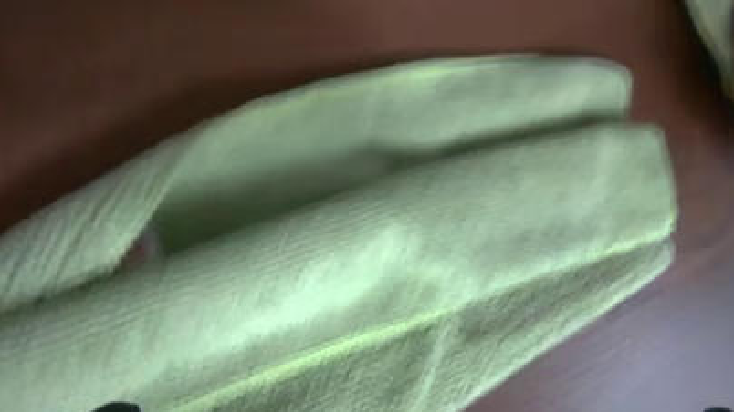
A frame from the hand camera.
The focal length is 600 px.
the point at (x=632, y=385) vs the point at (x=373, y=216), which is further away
the point at (x=632, y=385)

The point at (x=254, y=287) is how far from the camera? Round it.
about 17 centimeters

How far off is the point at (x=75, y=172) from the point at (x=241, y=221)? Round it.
about 5 centimeters

